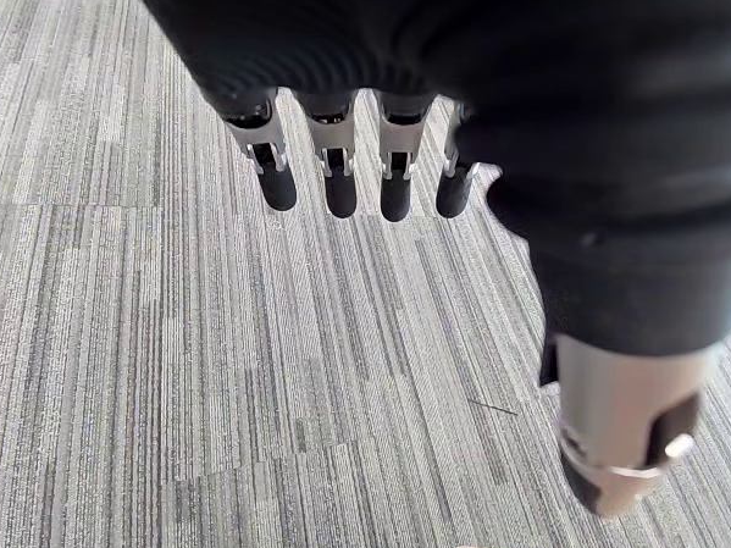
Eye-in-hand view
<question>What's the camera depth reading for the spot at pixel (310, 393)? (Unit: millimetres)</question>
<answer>623 millimetres</answer>
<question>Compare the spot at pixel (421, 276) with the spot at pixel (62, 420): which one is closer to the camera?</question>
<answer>The spot at pixel (62, 420)</answer>
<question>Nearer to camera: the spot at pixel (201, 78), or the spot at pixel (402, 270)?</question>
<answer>The spot at pixel (201, 78)</answer>
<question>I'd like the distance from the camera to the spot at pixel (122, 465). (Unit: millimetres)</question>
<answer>501 millimetres</answer>
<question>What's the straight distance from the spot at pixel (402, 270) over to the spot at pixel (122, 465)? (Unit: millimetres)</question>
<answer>577 millimetres</answer>
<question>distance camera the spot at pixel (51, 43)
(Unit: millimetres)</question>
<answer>814 millimetres</answer>
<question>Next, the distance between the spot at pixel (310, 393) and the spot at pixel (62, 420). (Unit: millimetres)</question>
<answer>332 millimetres</answer>
